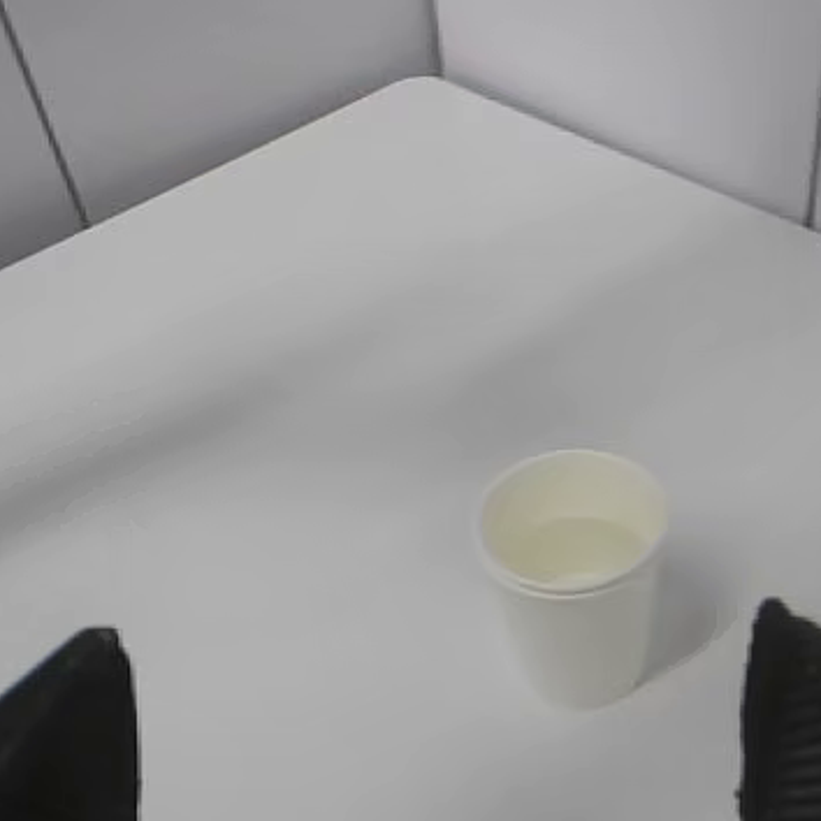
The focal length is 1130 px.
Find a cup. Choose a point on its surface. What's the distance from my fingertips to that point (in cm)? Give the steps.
Where the fingertips would meet: at (439, 690), depth ≈ 12.1 cm
Cup: at (571, 527), depth ≈ 47.2 cm
Ahead = object depth − fingertip depth = 47.2 − 12.1 = 35.1 cm
Right of the fingertips ≈ 5.1 cm
Down from the fingertips ≈ 0.6 cm
Distance = √(ahead² + right² + down²) = √(35.1² + 5.1² + 0.6²) = 35.5 cm
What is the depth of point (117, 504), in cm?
62.1
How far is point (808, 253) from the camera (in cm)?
69.8
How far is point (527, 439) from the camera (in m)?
0.610
